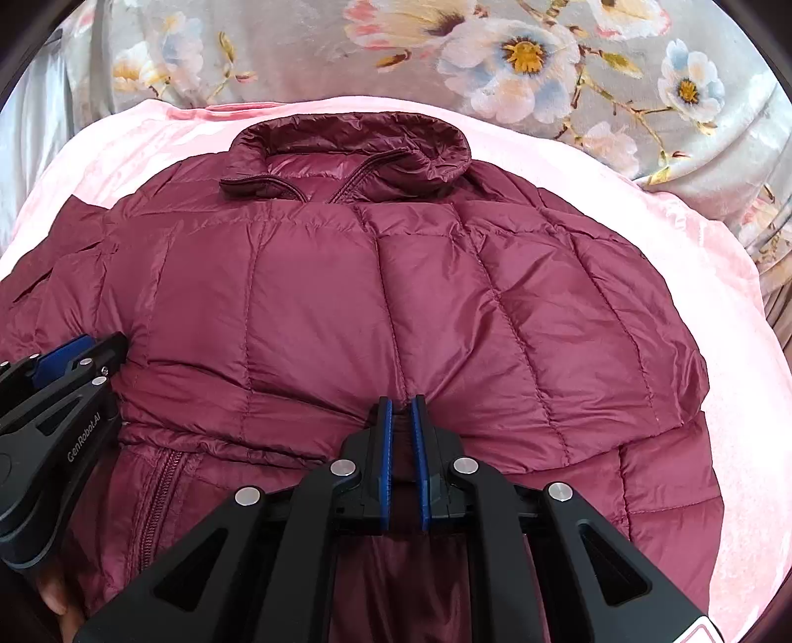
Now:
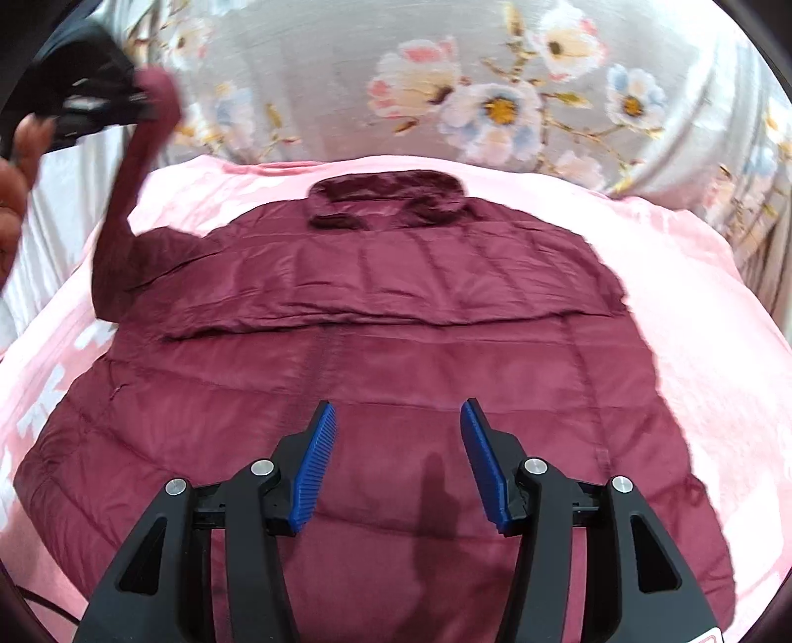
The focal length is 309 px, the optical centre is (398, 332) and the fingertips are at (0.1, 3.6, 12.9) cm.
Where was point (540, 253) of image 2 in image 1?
[596, 285]
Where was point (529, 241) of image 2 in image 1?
[575, 255]
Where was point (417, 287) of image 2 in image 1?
[339, 372]
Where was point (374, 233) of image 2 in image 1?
[302, 208]
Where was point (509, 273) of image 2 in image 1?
[537, 343]
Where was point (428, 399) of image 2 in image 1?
out of view
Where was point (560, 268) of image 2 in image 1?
[628, 327]
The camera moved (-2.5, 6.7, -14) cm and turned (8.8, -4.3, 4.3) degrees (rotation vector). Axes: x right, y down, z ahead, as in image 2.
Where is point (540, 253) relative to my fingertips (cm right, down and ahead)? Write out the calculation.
In image 1: (596, 285)
Lens distortion: large, but it mostly cancels out here
With the camera's turn undone = (596, 285) rotated by (-8.8, 4.3, -4.3) degrees = (624, 316)
Shift in x = 624 − 540 = 84 px
Pixels from centre = 624 − 398 = 226 px
Depth = (focal length × move right − pixels from centre × move ahead) / shift = (309 × (-2.5) − 226 × (-14)) / 84 = (-772.5 − (-3164)) / 84 = 2391.5 / 84 = 28.5 cm
Right of the camera ≈ 14.6 cm
Down from the camera ≈ -8.1 cm
Offset = (right, down, depth) − fingertips = (14.6, -8.1, 28.5) − (0.1, 3.6, 12.9) = (14.5, -11.7, 15.6) cm
Between the fingers? no
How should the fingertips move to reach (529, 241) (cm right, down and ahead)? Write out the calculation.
In image 1: (575, 255)
Lens distortion: large, but it mostly cancels out here
With the camera's turn undone = (575, 255) rotated by (-8.8, 4.3, -4.3) degrees = (597, 288)
Shift in x = 597 − 529 = 68 px
Pixels from centre = 597 − 398 = 199 px
Depth = (focal length × move right − pixels from centre × move ahead) / shift = (309 × (-2.5) − 199 × (-14)) / 68 = (-772.5 − (-2786)) / 68 = 2013.5 / 68 = 29.6 cm
Right of the camera ≈ 14.0 cm
Down from the camera ≈ -9.7 cm
Offset = (right, down, depth) − fingertips = (14.0, -9.7, 29.6) − (0.1, 3.6, 12.9) = (13.9, -13.3, 16.7) cm
Between the fingers? no
